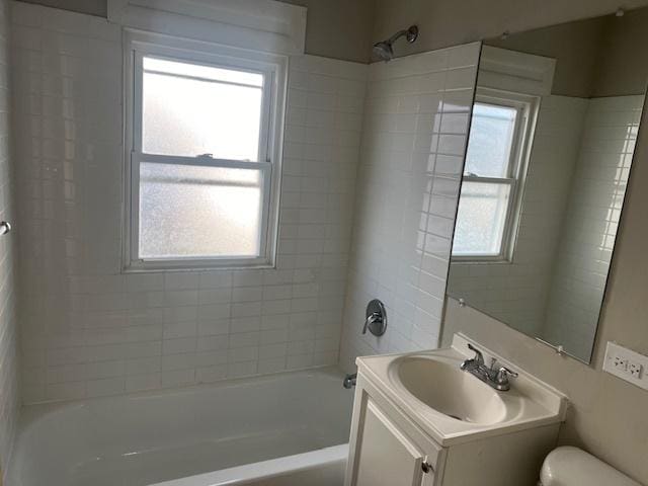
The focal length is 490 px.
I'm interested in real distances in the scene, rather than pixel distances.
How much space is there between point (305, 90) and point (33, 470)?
7.10ft

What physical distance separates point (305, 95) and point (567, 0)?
132cm

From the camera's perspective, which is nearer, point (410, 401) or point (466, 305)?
point (410, 401)

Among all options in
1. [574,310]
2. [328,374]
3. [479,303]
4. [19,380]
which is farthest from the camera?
[328,374]

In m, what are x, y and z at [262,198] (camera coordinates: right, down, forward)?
(-0.33, -0.24, 2.69)

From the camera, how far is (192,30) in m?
2.30

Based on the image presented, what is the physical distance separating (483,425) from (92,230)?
1.87 m

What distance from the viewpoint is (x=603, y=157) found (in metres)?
1.50

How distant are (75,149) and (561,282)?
2060 millimetres

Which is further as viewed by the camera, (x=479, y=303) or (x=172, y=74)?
(x=172, y=74)

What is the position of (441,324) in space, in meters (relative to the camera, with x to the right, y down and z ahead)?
(0.52, 0.36, 2.16)

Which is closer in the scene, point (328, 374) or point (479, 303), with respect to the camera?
point (479, 303)

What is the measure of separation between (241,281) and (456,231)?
120cm

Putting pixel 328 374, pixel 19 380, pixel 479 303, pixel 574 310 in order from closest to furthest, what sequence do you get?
pixel 574 310, pixel 479 303, pixel 19 380, pixel 328 374

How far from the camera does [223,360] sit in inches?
108

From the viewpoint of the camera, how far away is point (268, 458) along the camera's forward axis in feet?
8.73

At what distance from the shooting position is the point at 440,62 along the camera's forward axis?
217 centimetres

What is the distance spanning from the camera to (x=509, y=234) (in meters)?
1.87

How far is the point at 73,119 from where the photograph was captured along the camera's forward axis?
2180 mm

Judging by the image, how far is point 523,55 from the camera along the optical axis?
1.81 metres

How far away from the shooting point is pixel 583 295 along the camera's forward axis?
5.10 ft

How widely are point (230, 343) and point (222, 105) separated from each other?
1282 mm

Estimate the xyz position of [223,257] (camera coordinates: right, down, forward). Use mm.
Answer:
(-546, 80, 2674)
